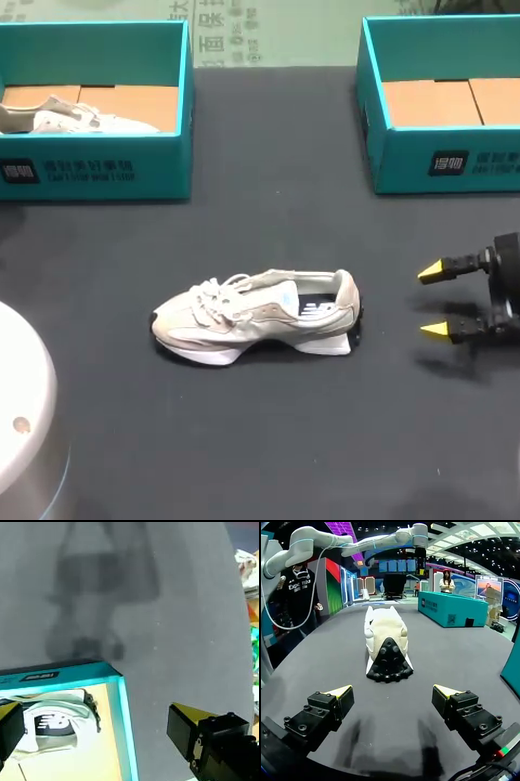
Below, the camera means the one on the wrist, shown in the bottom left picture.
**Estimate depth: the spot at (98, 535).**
346 mm

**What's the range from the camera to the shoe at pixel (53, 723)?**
301 mm

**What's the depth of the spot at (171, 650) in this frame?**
395 mm

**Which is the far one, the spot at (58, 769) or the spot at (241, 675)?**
the spot at (241, 675)

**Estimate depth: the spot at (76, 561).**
340 mm

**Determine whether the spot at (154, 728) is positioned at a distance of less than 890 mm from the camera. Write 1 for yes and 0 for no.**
1

